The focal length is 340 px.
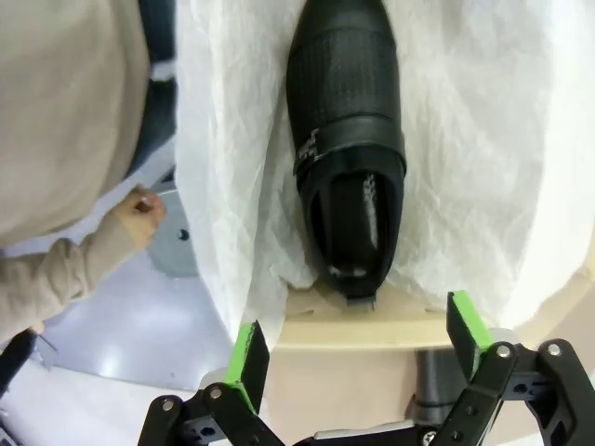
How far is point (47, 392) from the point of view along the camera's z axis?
1921 millimetres

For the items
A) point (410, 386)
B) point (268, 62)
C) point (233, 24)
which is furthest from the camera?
point (410, 386)

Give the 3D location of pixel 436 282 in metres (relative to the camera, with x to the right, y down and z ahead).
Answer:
(0.119, 0.046, 0.274)

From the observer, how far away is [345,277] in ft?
0.80

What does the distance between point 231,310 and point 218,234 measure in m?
0.06

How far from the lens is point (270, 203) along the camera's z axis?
280 millimetres

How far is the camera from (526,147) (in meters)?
0.19

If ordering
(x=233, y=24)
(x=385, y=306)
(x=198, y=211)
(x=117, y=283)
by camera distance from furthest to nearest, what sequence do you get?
(x=117, y=283) > (x=385, y=306) > (x=198, y=211) > (x=233, y=24)

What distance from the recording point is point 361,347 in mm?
238

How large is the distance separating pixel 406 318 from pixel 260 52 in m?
0.23

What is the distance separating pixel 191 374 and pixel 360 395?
152.3 cm

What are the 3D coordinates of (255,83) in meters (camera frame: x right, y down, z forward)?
(-0.028, -0.093, 0.202)

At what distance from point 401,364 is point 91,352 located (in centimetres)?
199.9

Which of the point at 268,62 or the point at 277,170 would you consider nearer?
the point at 268,62

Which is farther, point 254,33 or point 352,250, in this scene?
point 352,250

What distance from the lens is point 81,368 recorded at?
177.7 cm

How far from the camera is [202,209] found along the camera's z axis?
0.24 metres

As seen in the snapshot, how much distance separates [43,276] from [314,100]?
0.38 m

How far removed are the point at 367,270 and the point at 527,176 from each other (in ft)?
0.44

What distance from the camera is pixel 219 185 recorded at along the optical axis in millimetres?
197

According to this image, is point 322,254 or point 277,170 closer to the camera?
point 322,254

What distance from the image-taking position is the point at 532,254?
0.21m

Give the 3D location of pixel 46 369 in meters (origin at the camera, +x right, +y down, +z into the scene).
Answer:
(-1.838, 1.028, 1.816)
